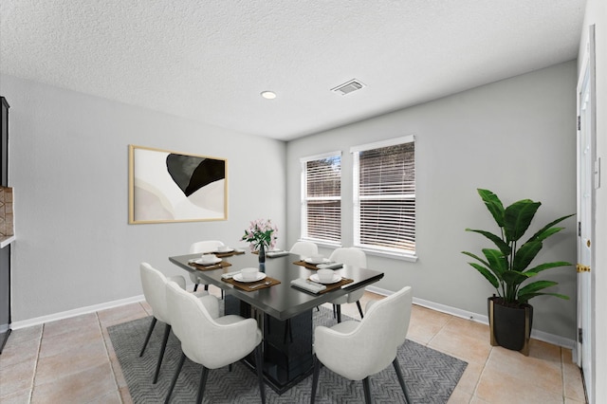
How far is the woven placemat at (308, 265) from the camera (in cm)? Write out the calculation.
Edge pixels: (292, 262), (320, 268)
Physical size ≈ 26.6 cm
Size in pixels = √((320 − 292)² + (268 − 262)²) = 29 px
Focal length ≈ 260 px
Distance = focal length × physical size ÷ size in pixels = 260 × 26.6 ÷ 29 = 238.5 cm
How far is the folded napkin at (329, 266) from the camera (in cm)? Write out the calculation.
Edge pixels: (316, 266), (343, 266)
Physical size ≈ 23.8 cm
Size in pixels = 343 − 316 = 27 px
Distance = focal length × physical size ÷ size in pixels = 260 × 23.8 ÷ 27 = 229.2 cm
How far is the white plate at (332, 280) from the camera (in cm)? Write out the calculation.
Edge pixels: (308, 278), (341, 279)
Physical size ≈ 24.1 cm
Size in pixels = √((341 − 308)² + (279 − 278)²) = 33 px
Distance = focal length × physical size ÷ size in pixels = 260 × 24.1 ÷ 33 = 189.9 cm
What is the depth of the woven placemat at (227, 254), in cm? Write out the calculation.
Edge pixels: (216, 255), (245, 253)
Physical size ≈ 33.0 cm
Size in pixels = √((245 − 216)² + (255 − 253)²) = 29 px
Distance = focal length × physical size ÷ size in pixels = 260 × 33.0 ÷ 29 = 295.9 cm
